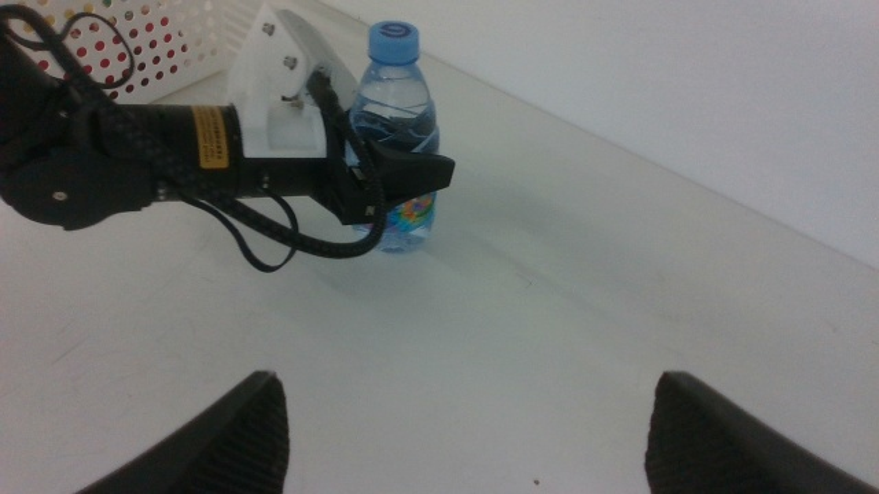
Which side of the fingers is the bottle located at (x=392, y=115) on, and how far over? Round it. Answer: 4 centimetres to the left
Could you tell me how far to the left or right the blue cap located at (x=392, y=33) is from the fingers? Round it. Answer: 4 centimetres to the left
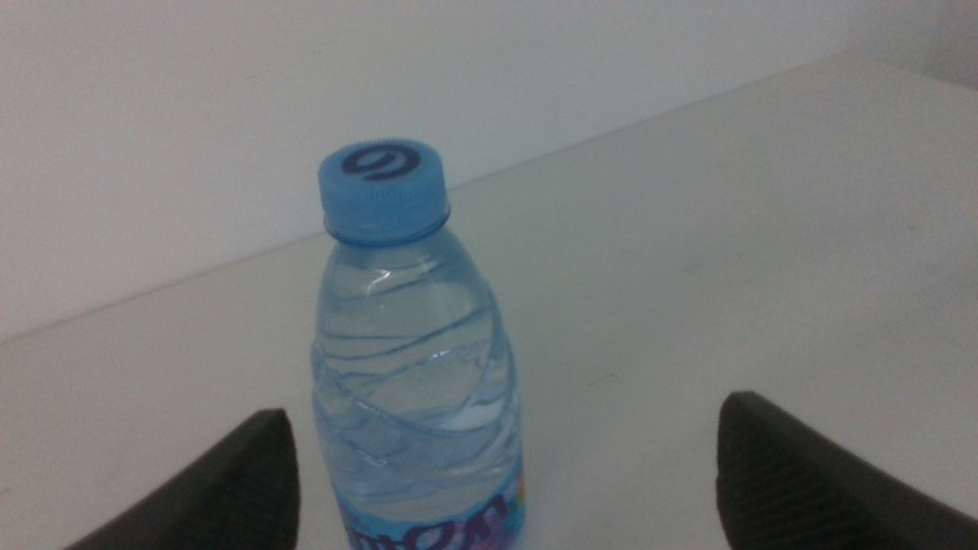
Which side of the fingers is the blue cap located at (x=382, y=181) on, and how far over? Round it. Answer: 3 centimetres to the left
